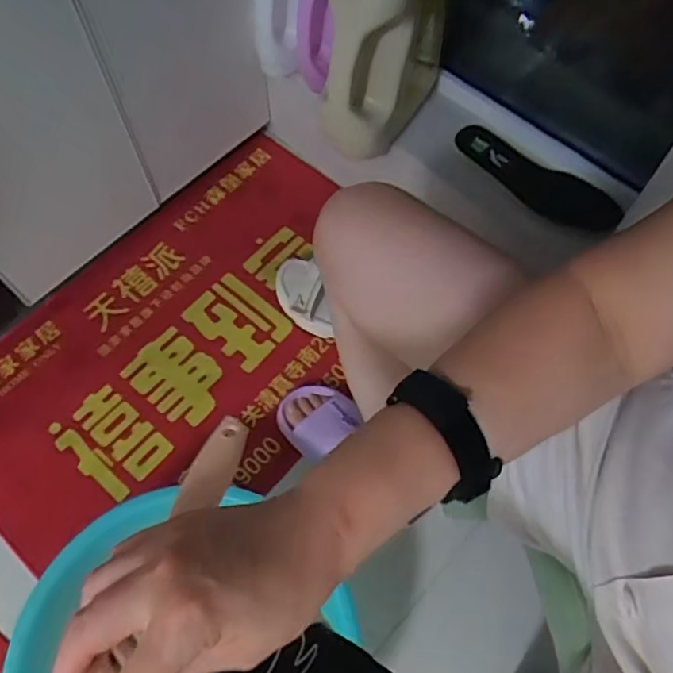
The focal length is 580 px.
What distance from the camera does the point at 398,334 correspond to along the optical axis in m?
0.53

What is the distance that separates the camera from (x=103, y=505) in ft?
2.74

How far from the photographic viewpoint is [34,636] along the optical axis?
64.9 centimetres

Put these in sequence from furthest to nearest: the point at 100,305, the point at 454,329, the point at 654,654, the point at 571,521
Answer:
the point at 100,305, the point at 454,329, the point at 571,521, the point at 654,654

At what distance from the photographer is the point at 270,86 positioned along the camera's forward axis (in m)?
0.99

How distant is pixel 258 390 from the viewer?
3.072 ft

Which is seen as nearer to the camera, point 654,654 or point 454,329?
point 654,654

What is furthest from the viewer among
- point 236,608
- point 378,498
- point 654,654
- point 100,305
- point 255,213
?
point 255,213

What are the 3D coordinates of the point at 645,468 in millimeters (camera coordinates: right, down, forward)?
(207, 89, 388)

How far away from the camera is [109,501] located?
83.9 centimetres

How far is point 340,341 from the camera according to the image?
60.8cm

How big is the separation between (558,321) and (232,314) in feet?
2.37

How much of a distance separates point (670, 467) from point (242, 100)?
91.2cm

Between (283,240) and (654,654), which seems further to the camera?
(283,240)

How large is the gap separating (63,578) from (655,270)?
0.68 m

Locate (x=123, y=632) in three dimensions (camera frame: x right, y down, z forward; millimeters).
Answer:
(-98, 137, 267)

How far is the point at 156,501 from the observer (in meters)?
0.69

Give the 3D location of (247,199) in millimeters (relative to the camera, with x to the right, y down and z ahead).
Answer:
(-167, -256, 1081)

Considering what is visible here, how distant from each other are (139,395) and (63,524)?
211mm

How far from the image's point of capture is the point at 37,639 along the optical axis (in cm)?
64.9

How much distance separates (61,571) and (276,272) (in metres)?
0.56

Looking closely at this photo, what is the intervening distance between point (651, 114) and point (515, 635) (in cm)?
94.8

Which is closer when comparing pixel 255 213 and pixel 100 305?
pixel 100 305
